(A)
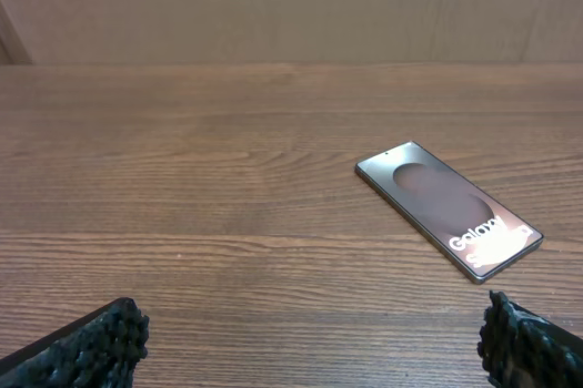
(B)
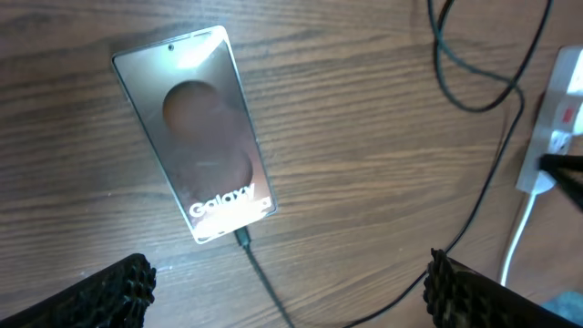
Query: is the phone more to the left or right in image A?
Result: Right.
